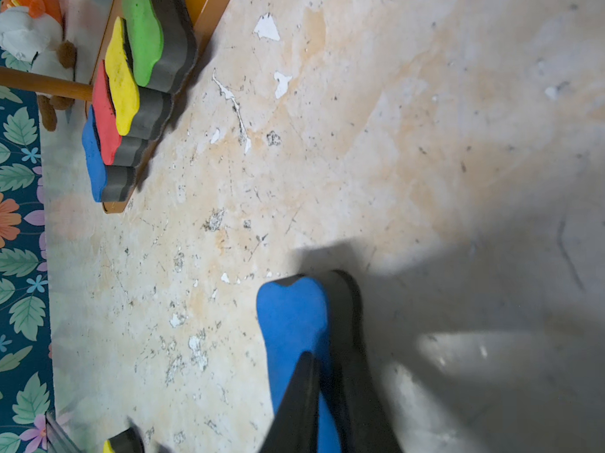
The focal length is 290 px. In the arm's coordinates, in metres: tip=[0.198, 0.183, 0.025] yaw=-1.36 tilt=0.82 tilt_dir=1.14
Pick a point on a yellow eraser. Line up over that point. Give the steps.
Yellow eraser: at (121, 79)
Going straight down, the gripper lands at: (321, 366)
Offset right in the picture ≈ -0.150 m
Offset up in the picture ≈ 0.118 m
Picture right, in the arm's axes = (cos(yaw), sin(yaw)) = (cos(-1.36), sin(-1.36)) = (0.209, -0.978)
Picture up, in the arm's axes = (-sin(yaw), cos(yaw)) = (0.978, 0.209)
Move = offset right · picture right + offset up · picture up = -0.150 · (0.209, -0.978) + 0.118 · (0.978, 0.209) = (0.084, 0.171) m
New position = tip + move = (0.198, 0.183) + (0.084, 0.171) = (0.282, 0.354) m
Length of the move = √(0.084² + 0.171²) = 0.191 m
Already lined up (within 0.02 m)? 0.191 ≥ 0.02, so no
